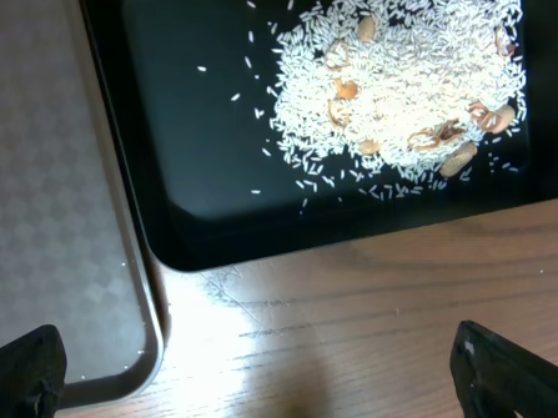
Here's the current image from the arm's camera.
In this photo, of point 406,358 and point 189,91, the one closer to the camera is point 189,91.
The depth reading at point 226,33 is 0.25 meters.
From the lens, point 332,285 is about 0.30 meters away.
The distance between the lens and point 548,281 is 0.31 meters.
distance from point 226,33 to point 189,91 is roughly 0.04 meters
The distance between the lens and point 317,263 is 0.29 meters.
